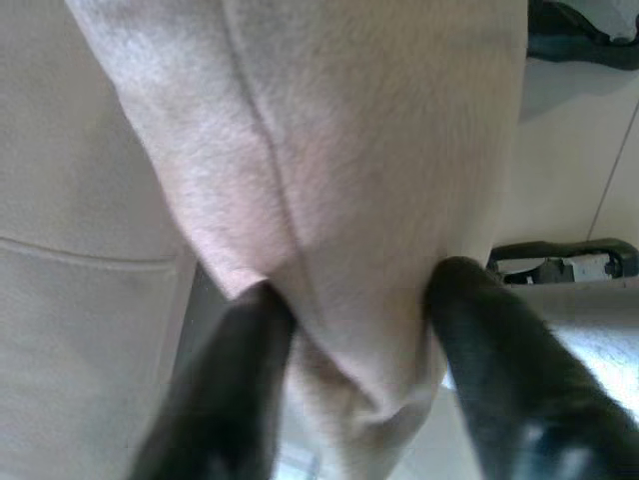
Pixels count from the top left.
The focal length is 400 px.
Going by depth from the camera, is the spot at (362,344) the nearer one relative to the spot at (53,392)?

Yes

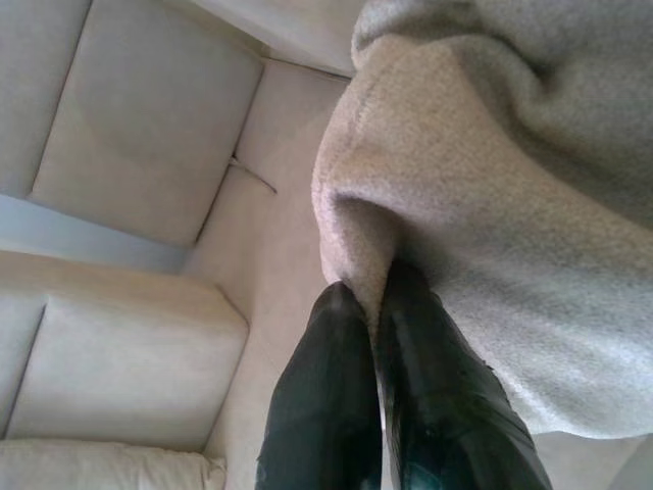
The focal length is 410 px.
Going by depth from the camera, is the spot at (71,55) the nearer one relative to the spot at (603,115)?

No

